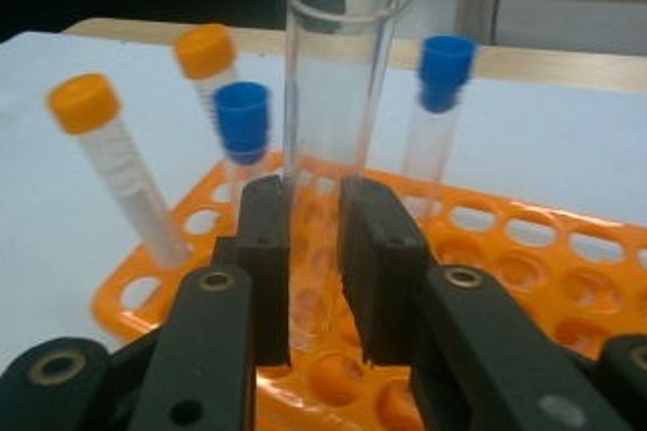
Operator: What's the distance from my viewpoint to the orange-capped tube near (83, 103), in cm? Roughly is fine. Digits only.
Robot: 13
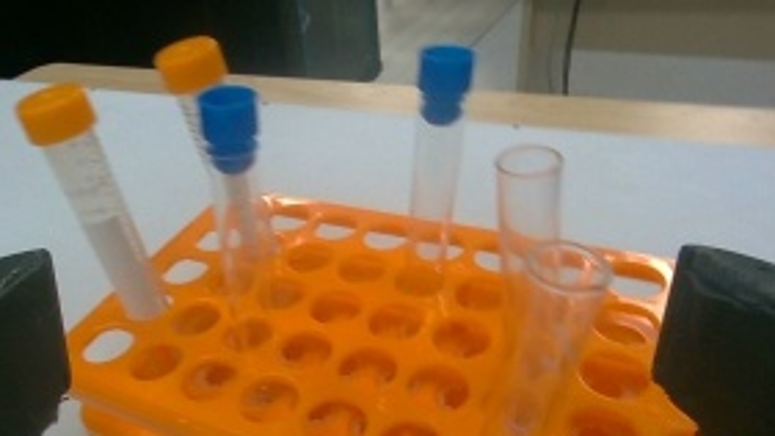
Operator: What's the distance from my viewpoint to the orange cap near (188, 62), in cm? Roughly is fine. Digits only.
Robot: 19
